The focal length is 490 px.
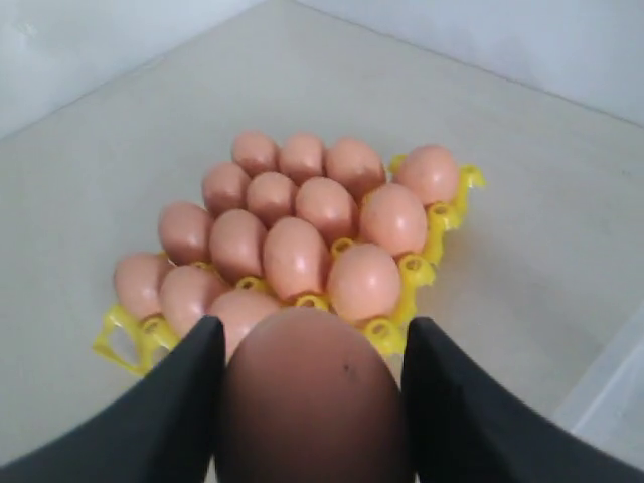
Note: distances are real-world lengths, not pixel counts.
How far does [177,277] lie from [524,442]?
0.884 ft

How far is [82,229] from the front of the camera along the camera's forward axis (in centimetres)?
51.0

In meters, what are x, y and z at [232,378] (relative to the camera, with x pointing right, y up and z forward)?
(-0.018, -0.033, 0.102)

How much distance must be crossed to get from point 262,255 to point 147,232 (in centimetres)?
19.3

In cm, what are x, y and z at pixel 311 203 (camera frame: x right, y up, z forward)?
(-0.6, 1.1, 33.3)

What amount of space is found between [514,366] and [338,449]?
23.2 centimetres

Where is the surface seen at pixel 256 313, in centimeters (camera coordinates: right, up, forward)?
(-3.6, -5.3, 28.1)

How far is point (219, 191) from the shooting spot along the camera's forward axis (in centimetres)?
38.3

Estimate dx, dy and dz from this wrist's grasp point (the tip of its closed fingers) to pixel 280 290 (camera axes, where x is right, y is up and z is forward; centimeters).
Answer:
(-2.4, -1.1, 18.5)

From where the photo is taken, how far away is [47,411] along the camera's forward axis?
354 millimetres

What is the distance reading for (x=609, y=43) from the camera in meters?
0.369

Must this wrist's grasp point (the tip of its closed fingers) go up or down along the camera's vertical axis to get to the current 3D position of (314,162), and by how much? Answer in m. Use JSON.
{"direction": "up", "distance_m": 0.076}

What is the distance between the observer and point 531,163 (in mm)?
405

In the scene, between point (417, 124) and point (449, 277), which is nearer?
point (449, 277)

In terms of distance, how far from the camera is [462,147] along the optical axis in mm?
443

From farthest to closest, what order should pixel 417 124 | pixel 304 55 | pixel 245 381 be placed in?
pixel 304 55
pixel 417 124
pixel 245 381

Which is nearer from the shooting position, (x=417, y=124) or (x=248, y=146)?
(x=248, y=146)

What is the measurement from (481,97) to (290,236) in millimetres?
285

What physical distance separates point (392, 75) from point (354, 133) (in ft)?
0.359

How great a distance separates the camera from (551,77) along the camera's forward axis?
17.27 inches

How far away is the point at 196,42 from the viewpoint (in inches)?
32.33

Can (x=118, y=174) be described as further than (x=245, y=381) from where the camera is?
Yes

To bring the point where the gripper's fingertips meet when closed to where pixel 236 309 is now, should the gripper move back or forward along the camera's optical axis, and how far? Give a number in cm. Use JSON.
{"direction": "forward", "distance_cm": 16.2}

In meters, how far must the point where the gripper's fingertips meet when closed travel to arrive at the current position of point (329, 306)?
0.180

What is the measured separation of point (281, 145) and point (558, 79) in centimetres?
26.8

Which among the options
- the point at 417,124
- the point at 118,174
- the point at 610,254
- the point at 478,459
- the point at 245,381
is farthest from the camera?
the point at 118,174

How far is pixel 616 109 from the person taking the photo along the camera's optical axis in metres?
0.400
